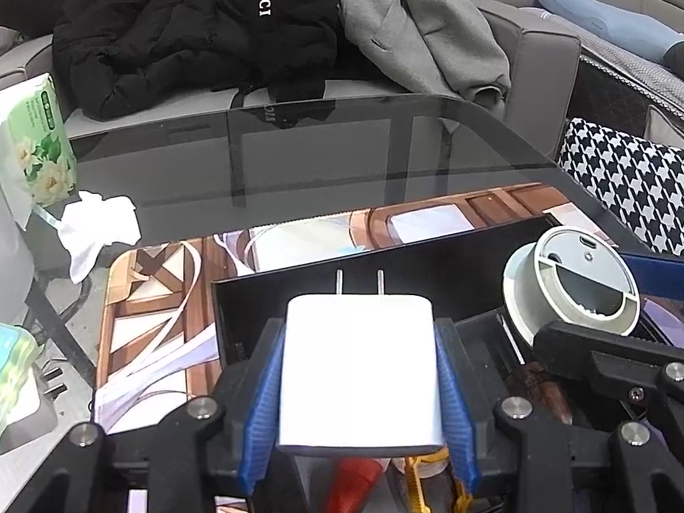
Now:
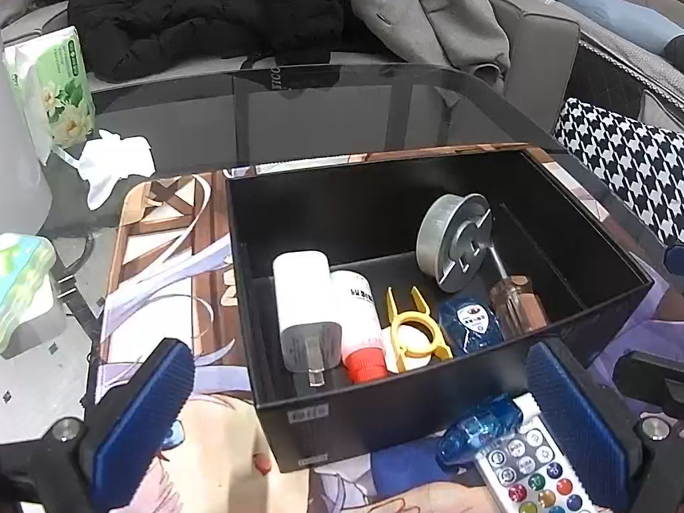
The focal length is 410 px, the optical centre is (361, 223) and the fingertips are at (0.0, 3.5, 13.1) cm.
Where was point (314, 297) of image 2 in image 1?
[318, 417]
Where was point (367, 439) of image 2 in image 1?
out of view
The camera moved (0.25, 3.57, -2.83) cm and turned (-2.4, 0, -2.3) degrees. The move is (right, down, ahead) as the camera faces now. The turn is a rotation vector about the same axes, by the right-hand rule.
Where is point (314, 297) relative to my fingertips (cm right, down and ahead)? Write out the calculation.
In image 1: (318, 417)
Lens distortion: too large to triangulate
Estimated depth ≈ 17.6 cm
Right of the camera = (x − centre x) × depth ÷ focal length = (314 − 361) × 17.6 ÷ 410 = -2.0 cm
Down from the camera = (y − centre y) × depth ÷ focal length = (297 − 223) × 17.6 ÷ 410 = 3.2 cm
Offset = (right, down, depth) − fingertips = (-2.0, 3.2, 17.6) − (0.0, 3.5, 13.1) = (-2.0, -0.3, 4.5) cm
Would the fingertips close on that exact spot? no
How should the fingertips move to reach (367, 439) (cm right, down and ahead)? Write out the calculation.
In image 1: out of view, so can't triangulate
Estimated depth ≈ 14.7 cm
Right of the camera ≈ 0.2 cm
Down from the camera ≈ 8.6 cm
Offset = (right, down, depth) − fingertips = (0.2, 8.6, 14.7) − (0.0, 3.5, 13.1) = (0.2, 5.1, 1.6) cm
Would the fingertips close on that exact spot? no
